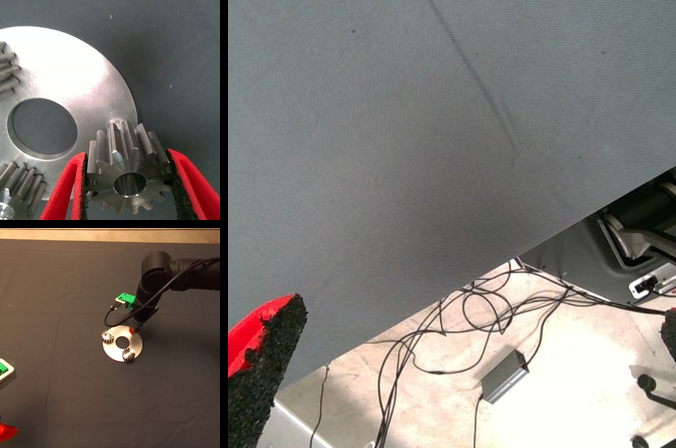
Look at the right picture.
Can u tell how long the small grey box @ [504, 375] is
23.6 centimetres

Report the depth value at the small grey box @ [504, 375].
141.1 centimetres

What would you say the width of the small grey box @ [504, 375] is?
10.2 centimetres

